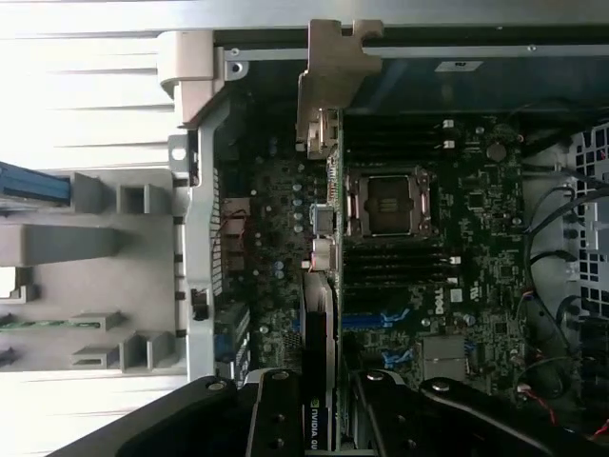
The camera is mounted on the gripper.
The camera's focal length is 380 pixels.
[request] distance from camera to the motherboard located at x=443, y=303? Measure in centimetres. Format: JSON
[reply] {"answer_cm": 38.4}
[request] how about pixel x=21, y=175, is it farther than 12 centimeters from the camera
Format: JSON
[reply] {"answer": true}
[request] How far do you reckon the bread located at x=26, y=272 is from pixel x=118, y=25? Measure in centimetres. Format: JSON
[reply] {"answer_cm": null}
